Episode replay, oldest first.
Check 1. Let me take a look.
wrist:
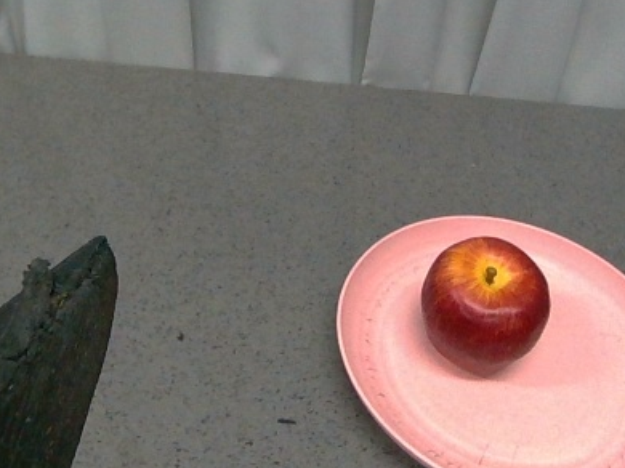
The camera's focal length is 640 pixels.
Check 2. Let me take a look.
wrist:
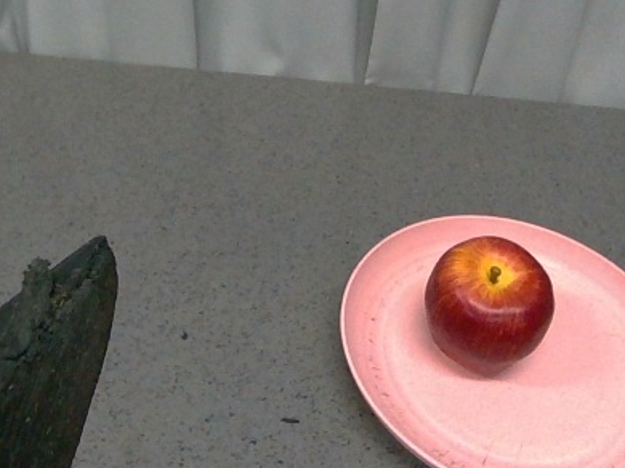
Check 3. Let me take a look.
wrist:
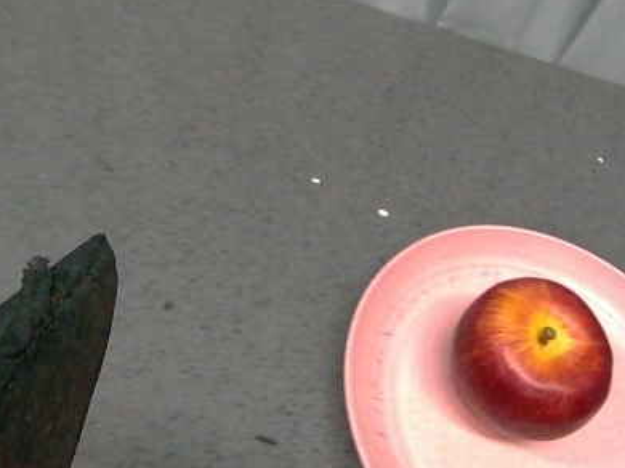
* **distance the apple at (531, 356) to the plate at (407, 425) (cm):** 8.0
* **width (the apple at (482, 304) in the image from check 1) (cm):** 7.6
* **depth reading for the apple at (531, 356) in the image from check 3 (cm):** 31.1
